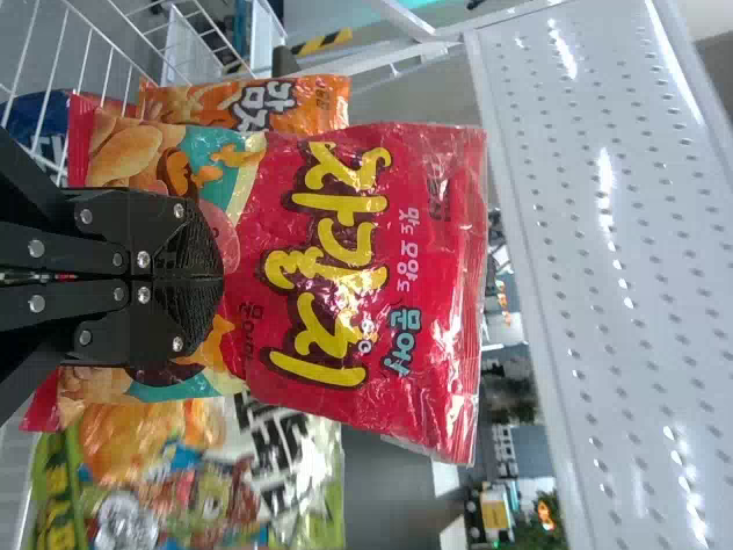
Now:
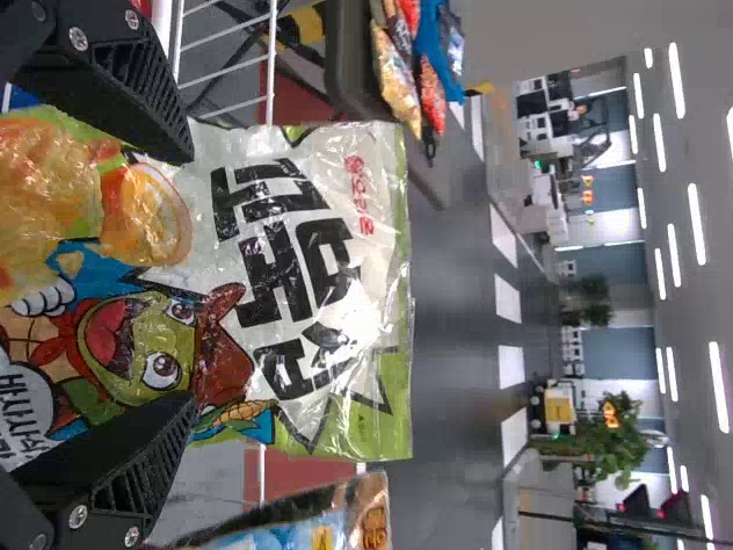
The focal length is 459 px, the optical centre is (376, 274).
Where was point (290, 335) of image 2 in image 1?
[276, 481]
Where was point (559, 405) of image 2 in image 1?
[496, 510]
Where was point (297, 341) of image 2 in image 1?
[280, 484]
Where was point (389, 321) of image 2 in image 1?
[328, 468]
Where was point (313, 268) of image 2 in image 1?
[288, 442]
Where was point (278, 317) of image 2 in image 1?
[270, 472]
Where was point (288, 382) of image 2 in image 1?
[275, 508]
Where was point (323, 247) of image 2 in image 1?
[292, 430]
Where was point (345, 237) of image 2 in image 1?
[304, 422]
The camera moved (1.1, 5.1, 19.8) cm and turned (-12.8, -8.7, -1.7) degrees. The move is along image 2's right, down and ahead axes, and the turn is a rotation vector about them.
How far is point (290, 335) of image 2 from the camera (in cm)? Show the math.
Match in image 1: (276, 481)
Lens distortion: small
With the camera's turn undone = (276, 481) rotated by (12.8, 8.7, 1.7) degrees = (348, 362)
Parallax in x = 348 - 290 = 58 px
Pixels from centre = 348 - 376 = -28 px
Depth = (focal length * move right - pixels from centre * move ahead) / parallax = (459 * 1.1 - (-28) * 19.8) / 58 = (504.9 - (-554.4)) / 58 = 1059.3 / 58 = 18.3 cm
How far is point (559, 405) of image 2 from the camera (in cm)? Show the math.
Match in image 1: (496, 510)
Lens distortion: small
With the camera's turn undone = (496, 510) rotated by (12.8, 8.7, 1.7) degrees = (555, 404)
Parallax in x = 555 - 559 = -4 px, too small to triangulate
Depth ~ 653.4 cm
